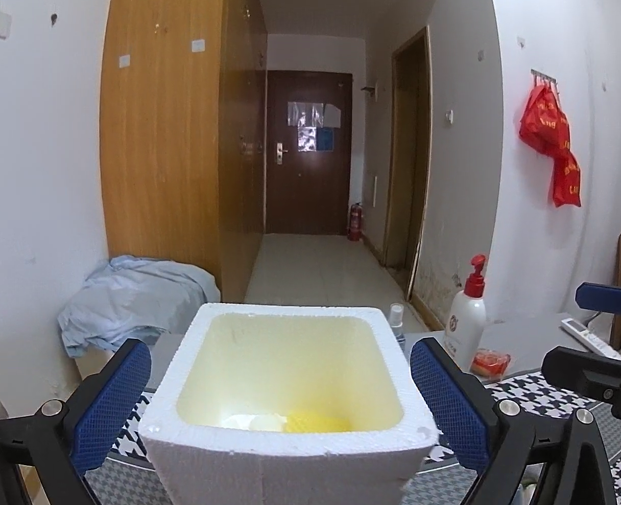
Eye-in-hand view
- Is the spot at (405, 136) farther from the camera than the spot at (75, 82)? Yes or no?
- yes
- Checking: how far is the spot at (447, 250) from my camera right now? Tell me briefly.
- Approximately 179 centimeters.
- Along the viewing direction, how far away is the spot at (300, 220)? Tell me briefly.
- Estimated at 392 centimeters.
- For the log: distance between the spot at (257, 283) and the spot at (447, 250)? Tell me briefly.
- Somewhere around 147 centimeters.
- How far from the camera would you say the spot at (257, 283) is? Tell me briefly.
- About 250 centimeters from the camera.
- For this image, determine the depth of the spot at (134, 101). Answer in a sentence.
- The depth is 112 centimeters.
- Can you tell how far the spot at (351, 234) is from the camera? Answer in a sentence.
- I'd say 382 centimeters.
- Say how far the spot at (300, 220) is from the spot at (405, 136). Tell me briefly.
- Looks like 177 centimeters.
